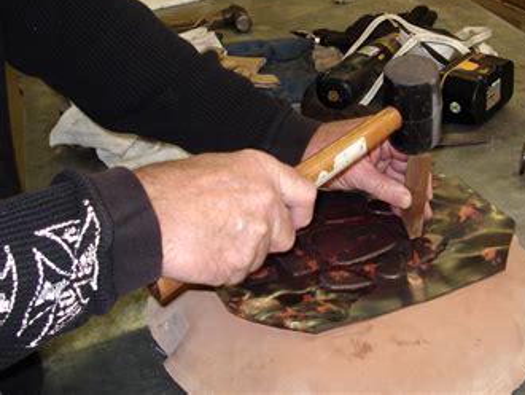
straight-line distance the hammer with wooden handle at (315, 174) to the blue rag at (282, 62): 0.5 metres
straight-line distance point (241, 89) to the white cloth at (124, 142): 0.2 metres
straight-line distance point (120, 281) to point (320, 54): 0.7 metres
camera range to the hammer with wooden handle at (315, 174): 1.2 metres
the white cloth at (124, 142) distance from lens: 1.4 metres
